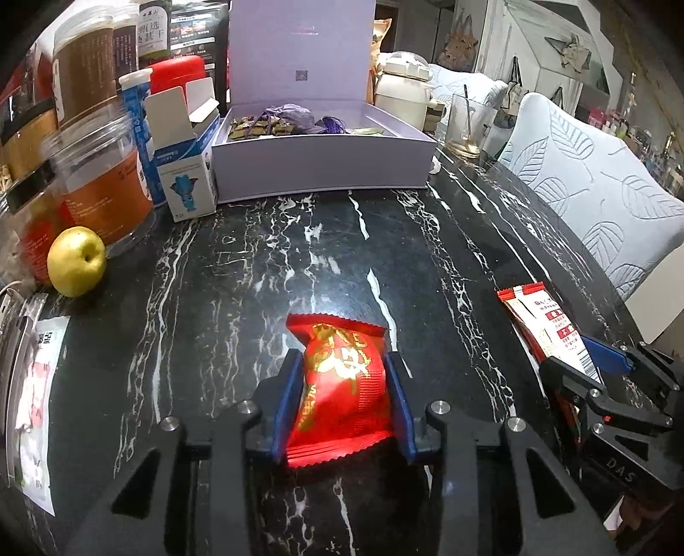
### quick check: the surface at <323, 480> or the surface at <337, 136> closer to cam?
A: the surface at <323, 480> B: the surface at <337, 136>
A

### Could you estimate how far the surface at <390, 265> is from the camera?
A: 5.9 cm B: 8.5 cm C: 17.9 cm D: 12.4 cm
C

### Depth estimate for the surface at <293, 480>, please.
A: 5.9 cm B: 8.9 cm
B

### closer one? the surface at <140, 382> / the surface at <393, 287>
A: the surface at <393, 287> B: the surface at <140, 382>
B

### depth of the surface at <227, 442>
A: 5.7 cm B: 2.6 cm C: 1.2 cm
A

